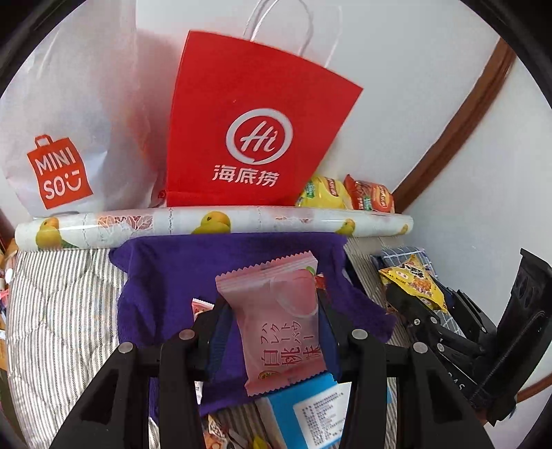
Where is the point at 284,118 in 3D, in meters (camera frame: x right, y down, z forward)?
(0.015, -0.148, 0.228)

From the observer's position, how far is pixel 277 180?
0.313 meters

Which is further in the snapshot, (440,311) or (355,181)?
(355,181)

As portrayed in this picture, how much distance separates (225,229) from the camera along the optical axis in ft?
0.915

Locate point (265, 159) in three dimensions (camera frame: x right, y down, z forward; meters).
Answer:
(-0.009, -0.110, 0.275)

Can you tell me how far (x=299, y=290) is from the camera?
111 millimetres

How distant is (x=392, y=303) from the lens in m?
0.145

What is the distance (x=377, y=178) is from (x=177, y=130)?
1.850 ft

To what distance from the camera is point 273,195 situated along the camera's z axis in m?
0.340

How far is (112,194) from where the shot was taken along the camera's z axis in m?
0.210

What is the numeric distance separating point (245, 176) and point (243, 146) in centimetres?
5.3

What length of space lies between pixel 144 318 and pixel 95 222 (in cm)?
13.5

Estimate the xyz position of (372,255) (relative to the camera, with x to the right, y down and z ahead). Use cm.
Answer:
(21.6, 3.2, 42.0)

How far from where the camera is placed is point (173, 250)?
0.258 meters

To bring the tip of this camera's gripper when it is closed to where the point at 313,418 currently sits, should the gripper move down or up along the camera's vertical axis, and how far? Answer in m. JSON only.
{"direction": "down", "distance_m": 0.140}

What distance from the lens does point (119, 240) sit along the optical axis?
0.716 feet

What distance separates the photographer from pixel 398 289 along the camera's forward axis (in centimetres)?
14.0

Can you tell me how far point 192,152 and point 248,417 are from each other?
326mm

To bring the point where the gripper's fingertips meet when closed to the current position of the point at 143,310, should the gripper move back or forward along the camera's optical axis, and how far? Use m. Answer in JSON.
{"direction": "forward", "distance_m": 0.056}

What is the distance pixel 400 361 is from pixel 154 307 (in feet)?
0.782

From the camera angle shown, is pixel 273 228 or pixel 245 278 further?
pixel 273 228

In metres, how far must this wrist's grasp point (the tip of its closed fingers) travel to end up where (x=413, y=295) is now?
0.109

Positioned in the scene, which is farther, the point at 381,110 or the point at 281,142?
the point at 381,110

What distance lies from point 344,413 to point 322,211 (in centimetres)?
30.5

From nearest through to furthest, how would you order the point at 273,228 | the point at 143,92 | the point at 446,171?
the point at 143,92, the point at 273,228, the point at 446,171

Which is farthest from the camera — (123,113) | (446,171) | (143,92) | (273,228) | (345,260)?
(446,171)

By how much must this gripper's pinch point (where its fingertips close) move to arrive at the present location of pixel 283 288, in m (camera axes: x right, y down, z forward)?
(0.006, -0.009, -0.020)
